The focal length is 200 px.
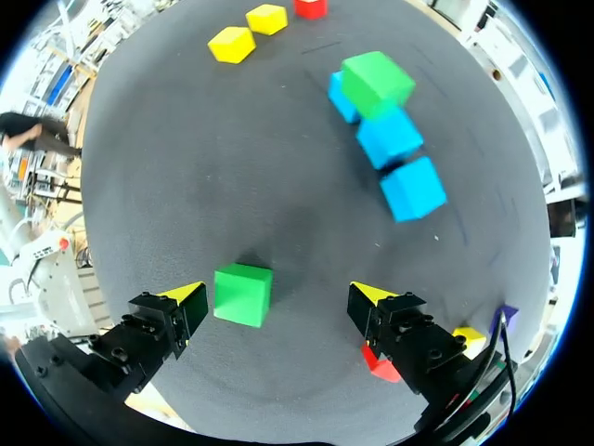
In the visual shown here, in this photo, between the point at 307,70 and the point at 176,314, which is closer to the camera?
the point at 176,314

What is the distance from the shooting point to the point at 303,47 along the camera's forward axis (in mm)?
141

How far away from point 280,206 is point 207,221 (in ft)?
0.18

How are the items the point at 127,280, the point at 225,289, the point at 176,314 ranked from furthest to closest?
1. the point at 127,280
2. the point at 225,289
3. the point at 176,314

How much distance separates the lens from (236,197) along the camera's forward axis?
137mm

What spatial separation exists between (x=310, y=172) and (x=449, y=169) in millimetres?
121

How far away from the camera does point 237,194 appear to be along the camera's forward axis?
0.14 meters

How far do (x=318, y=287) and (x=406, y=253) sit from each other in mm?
68

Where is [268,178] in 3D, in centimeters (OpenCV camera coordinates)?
(-1.1, -2.6, 13.5)

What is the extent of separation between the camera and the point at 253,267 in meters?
0.13

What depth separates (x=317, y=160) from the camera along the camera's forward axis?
0.432 ft

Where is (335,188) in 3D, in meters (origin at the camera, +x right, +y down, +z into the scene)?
(0.035, -0.019, 0.129)

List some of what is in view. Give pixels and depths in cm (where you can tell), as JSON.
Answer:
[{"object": "loose green cube", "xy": [243, 294], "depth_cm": 10.2}, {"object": "red cube", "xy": [309, 8]}]

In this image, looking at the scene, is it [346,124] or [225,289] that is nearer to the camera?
[225,289]

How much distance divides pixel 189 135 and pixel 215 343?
0.590ft

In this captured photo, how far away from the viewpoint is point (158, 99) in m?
0.16

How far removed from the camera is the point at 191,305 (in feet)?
0.27

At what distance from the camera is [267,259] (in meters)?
0.13
